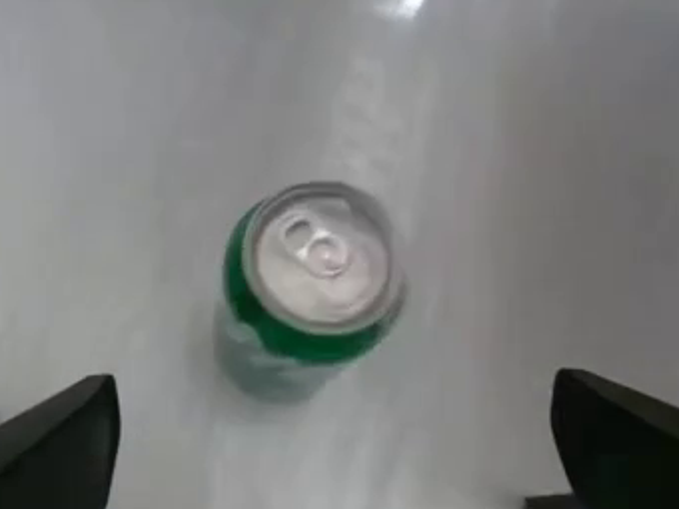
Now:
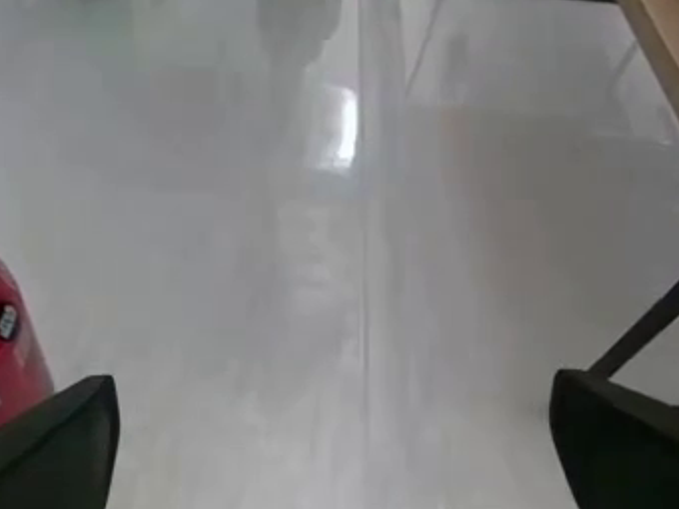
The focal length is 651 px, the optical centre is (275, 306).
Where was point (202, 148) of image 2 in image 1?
[208, 125]
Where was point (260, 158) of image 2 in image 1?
[272, 147]
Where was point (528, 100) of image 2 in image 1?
[600, 100]
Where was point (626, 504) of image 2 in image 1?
on the gripper
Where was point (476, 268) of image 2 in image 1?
[483, 321]
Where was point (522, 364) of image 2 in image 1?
[503, 443]
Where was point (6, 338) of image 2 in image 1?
out of view
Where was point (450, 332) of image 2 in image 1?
[436, 396]
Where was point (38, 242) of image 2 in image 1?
[11, 231]
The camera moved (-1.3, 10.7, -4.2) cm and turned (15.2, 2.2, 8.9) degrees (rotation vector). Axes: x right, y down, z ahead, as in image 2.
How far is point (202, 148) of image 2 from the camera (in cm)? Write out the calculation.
Same point in image 1: (208, 125)
Lens distortion: small
Without the rotation = (208, 125) rotated by (-15.2, -2.2, -8.9) degrees = (172, 315)
Disparity in y = 315 - 148 = 167 px
Pixels from centre = 315 - 306 = 9 px
Depth = (focal length * move down - pixels from centre * move ahead) / disparity = (651 * 10.7 - 9 * (-4.2)) / 167 = (6965.7 - (-37.8)) / 167 = 7003.5 / 167 = 41.9 cm
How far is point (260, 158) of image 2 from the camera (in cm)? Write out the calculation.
Same point in image 1: (272, 147)
Lens distortion: small
Without the rotation = (272, 147) rotated by (-15.2, -2.2, -8.9) degrees = (237, 326)
Disparity in y = 326 - 158 = 168 px
Pixels from centre = 326 - 306 = 20 px
Depth = (focal length * move down - pixels from centre * move ahead) / disparity = (651 * 10.7 - 20 * (-4.2)) / 168 = (6965.7 - (-84)) / 168 = 7049.7 / 168 = 42.0 cm
